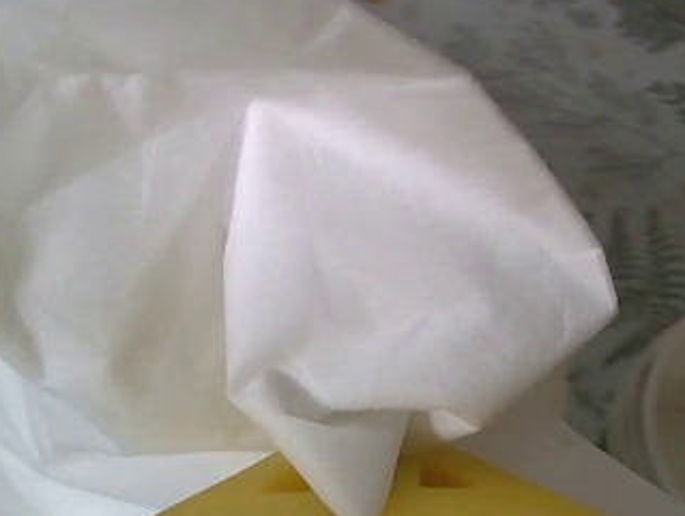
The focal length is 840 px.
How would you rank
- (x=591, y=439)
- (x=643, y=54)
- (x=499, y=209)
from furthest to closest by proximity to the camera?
(x=643, y=54), (x=591, y=439), (x=499, y=209)

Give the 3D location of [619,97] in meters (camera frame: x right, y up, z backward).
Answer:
(0.170, 0.098, -0.505)

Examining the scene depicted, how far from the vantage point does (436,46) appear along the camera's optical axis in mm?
525

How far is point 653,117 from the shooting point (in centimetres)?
49.9

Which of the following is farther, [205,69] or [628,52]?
[628,52]

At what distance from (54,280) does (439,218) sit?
0.036 m

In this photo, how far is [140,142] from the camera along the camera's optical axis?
0.249ft

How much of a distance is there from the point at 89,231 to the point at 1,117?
0.042ft

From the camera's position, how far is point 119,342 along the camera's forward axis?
81 millimetres

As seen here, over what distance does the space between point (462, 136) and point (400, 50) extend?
0.011 m

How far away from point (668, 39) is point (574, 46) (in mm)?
61

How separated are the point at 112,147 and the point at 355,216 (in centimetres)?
2.3

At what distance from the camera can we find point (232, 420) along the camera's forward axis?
87mm

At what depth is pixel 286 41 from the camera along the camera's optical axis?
77mm

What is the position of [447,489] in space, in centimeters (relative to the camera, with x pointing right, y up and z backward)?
(1.0, -2.1, -8.0)

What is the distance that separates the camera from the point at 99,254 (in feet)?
0.259

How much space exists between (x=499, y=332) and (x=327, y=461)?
0.019m

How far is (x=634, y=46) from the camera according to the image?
1.703ft

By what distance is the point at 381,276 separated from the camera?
0.075 m

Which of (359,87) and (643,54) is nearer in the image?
(359,87)

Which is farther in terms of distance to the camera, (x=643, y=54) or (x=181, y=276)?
(x=643, y=54)

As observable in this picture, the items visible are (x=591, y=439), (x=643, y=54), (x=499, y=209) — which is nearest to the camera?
(x=499, y=209)

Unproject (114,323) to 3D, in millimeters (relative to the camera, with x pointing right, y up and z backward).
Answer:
(-21, -6, -81)
